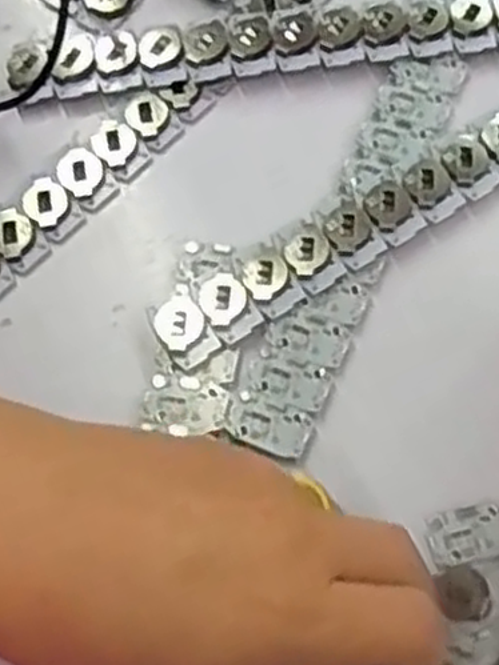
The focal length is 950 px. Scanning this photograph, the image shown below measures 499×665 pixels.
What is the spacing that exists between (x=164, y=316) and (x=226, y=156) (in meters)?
0.08

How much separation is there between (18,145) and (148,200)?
0.06 meters

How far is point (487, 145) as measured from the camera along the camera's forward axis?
0.36 meters

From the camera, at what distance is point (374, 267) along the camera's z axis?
1.167 ft

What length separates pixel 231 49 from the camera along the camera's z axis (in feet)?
1.27

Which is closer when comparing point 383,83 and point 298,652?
point 298,652

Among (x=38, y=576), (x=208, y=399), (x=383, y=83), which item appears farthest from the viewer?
(x=383, y=83)

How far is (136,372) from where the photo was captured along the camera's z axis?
0.35 metres

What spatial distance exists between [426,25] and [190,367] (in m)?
0.17

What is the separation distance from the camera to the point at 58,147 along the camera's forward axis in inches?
15.18

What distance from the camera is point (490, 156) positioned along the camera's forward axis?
0.36m

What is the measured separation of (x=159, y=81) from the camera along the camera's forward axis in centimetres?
38.9

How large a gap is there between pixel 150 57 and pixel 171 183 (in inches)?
2.07

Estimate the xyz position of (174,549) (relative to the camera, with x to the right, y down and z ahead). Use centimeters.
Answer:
(-1.8, 5.2, 23.1)

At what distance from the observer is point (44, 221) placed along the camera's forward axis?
0.37m

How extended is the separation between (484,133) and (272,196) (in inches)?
3.39

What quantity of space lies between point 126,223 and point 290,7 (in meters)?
0.12

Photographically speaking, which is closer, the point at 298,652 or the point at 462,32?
the point at 298,652

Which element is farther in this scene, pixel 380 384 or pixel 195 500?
pixel 380 384

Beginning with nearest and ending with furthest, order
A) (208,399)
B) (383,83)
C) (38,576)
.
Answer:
(38,576) → (208,399) → (383,83)

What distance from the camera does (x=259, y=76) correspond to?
38.9 centimetres

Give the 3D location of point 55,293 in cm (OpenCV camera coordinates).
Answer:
(-7.4, -1.5, 36.9)

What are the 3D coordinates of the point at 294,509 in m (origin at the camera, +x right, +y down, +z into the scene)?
(0.012, 0.048, 0.254)
